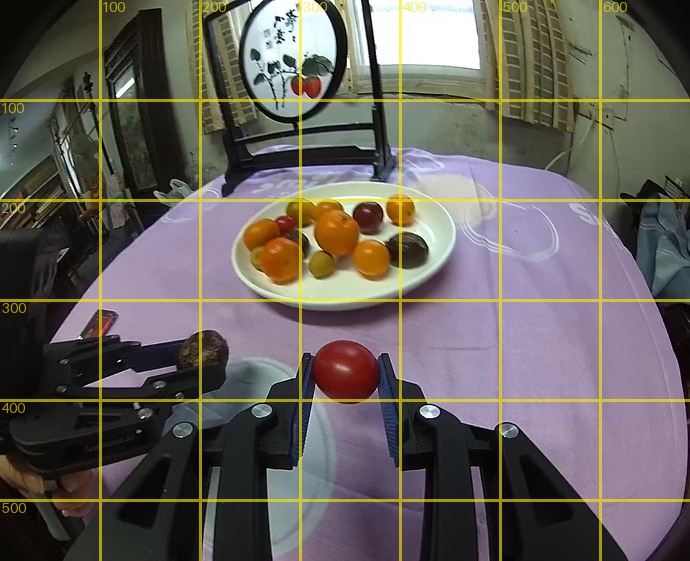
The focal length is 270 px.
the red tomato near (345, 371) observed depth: 0.105m
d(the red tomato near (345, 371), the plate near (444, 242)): 0.206m
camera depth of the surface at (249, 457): 0.055m
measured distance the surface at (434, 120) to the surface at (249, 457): 1.118m
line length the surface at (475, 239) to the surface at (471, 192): 0.119m
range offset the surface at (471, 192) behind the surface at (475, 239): 0.067m
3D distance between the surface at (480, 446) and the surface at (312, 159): 0.536m
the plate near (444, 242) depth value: 0.261m
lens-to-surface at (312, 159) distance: 0.483m
